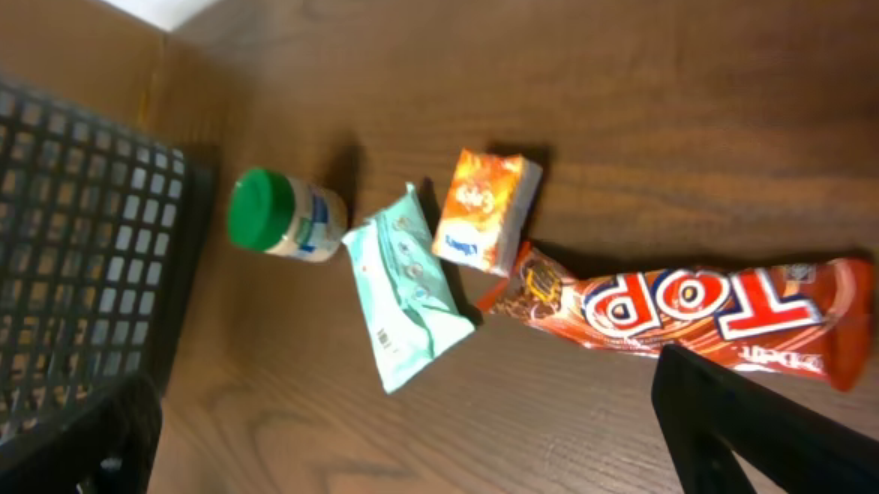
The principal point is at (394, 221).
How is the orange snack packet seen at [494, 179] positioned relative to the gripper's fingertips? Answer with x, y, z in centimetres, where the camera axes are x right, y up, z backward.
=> 6.0, 6.0, -19.7
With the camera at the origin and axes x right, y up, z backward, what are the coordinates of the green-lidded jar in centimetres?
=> -8.2, 0.6, -37.2
